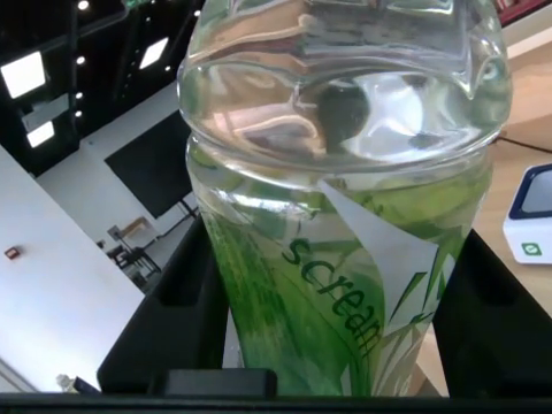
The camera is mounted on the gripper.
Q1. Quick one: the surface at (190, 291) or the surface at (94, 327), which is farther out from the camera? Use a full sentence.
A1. Of the two, the surface at (94, 327) and the surface at (190, 291), the farther is the surface at (94, 327).

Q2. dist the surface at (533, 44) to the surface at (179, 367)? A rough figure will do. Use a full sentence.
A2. Between the surface at (533, 44) and the surface at (179, 367), the distance is 0.7 metres.

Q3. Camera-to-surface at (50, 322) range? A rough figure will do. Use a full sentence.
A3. The distance from the camera to the surface at (50, 322) is 3.0 metres.

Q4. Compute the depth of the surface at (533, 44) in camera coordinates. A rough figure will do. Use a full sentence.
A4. The surface at (533, 44) lies at roughly 0.5 metres from the camera.

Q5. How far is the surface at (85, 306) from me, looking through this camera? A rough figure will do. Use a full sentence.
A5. From where the picture was taken, the surface at (85, 306) is about 3.0 metres away.

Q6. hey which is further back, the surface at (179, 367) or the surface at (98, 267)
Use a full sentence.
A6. Given the surface at (179, 367) and the surface at (98, 267), the farther one from the lens is the surface at (98, 267).

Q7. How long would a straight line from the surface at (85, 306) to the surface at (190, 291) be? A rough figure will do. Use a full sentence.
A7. The Euclidean distance from the surface at (85, 306) to the surface at (190, 291) measures 3.4 metres.

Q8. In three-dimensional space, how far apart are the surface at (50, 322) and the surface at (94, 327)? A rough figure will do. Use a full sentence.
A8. The distance separating the surface at (50, 322) and the surface at (94, 327) is roughly 0.3 metres.

